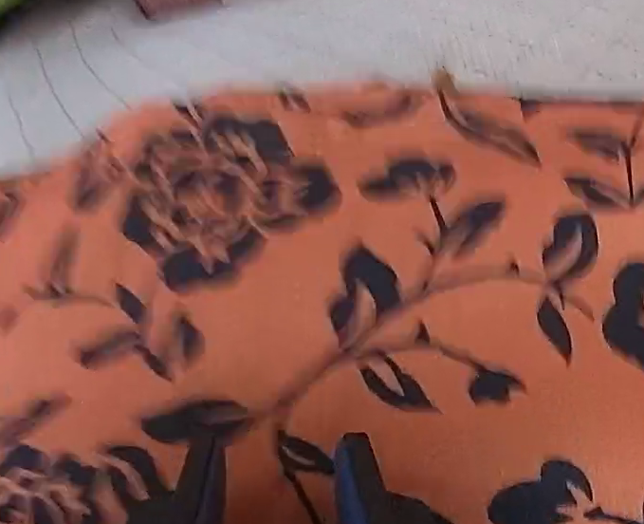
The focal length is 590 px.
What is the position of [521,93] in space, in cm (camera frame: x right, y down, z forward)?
(9.1, -7.6, 24.4)

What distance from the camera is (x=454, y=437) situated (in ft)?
0.436

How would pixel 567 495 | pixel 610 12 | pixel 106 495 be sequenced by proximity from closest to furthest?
1. pixel 567 495
2. pixel 106 495
3. pixel 610 12

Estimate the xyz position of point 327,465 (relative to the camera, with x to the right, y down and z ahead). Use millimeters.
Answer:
(2, 49, 135)

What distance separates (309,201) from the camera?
7.31 inches

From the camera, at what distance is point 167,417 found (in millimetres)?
153

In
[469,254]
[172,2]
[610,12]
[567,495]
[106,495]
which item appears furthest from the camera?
[172,2]

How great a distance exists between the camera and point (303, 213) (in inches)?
7.25

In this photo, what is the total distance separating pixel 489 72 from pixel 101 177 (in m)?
0.183

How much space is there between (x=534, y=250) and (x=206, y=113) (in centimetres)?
13.5

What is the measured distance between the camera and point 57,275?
19.8cm

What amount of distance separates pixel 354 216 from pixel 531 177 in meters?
0.057

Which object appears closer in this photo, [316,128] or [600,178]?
[600,178]

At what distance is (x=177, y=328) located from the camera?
0.561 feet

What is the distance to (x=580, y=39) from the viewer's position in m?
0.264

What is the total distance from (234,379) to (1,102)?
37.1 cm

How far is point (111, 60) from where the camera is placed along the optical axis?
0.398 meters

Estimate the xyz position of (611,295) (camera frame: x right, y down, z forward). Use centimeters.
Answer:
(7.9, 0.8, 14.4)

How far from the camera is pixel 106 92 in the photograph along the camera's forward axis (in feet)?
1.175

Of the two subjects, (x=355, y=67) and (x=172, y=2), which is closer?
(x=355, y=67)

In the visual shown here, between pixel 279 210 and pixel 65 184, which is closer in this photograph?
pixel 279 210

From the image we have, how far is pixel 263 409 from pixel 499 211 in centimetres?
8.9

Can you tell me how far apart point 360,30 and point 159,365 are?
24.0cm
